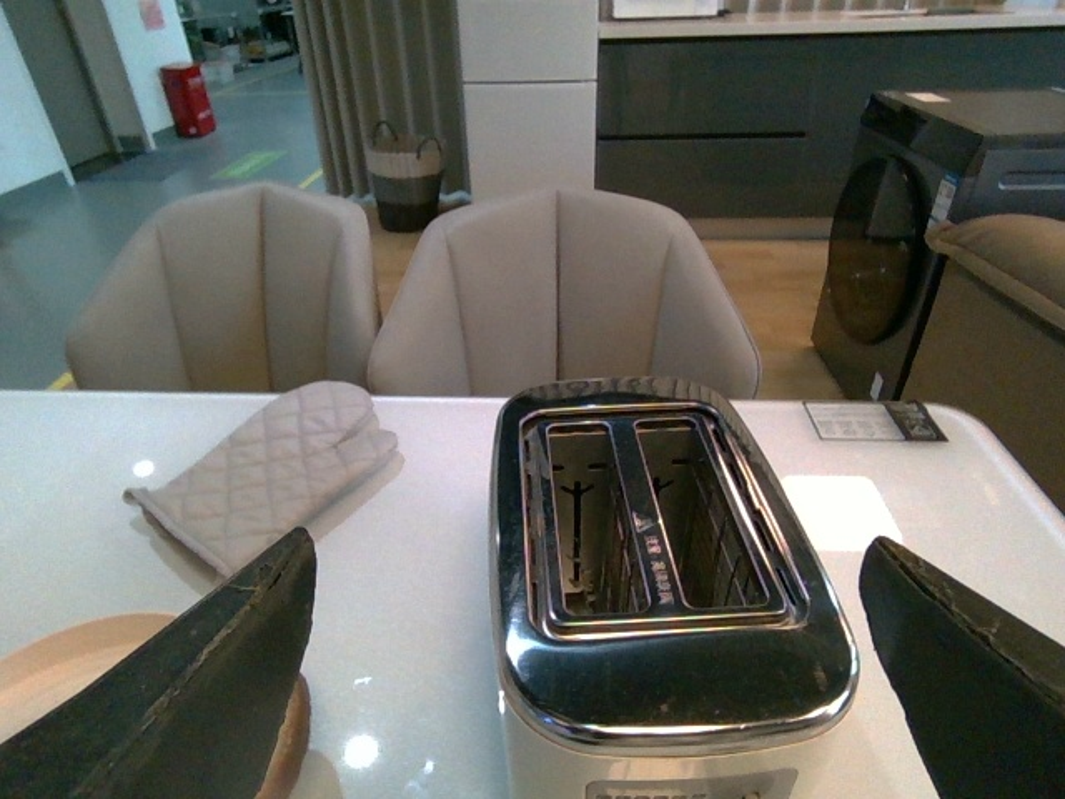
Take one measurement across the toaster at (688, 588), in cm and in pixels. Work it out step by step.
Real span ~ 15.2 cm
Opposite edges: (490, 588), (834, 588)
Span in pixels = 834 - 490 = 344 px
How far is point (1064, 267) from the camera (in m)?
1.189
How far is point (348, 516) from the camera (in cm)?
60.8
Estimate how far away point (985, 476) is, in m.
0.646
